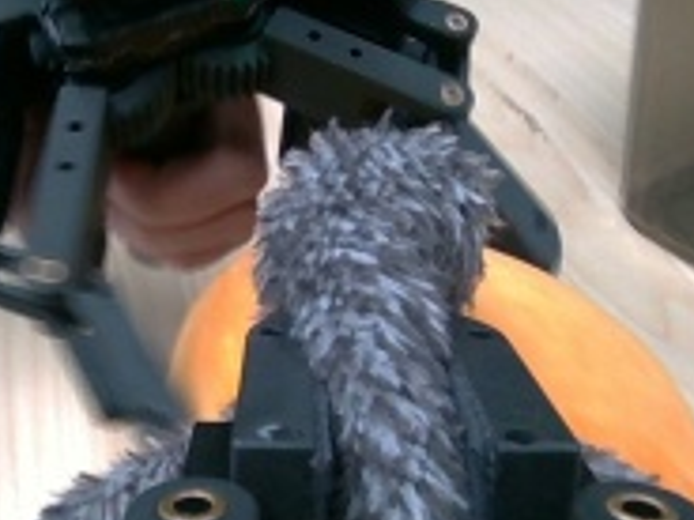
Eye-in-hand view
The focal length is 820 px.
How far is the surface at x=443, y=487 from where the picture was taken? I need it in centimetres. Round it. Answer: 8 cm
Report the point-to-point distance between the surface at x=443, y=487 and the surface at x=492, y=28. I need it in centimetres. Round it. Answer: 47 cm
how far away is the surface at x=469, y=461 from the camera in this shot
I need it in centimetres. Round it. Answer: 8 cm
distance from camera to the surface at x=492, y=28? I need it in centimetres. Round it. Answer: 51 cm
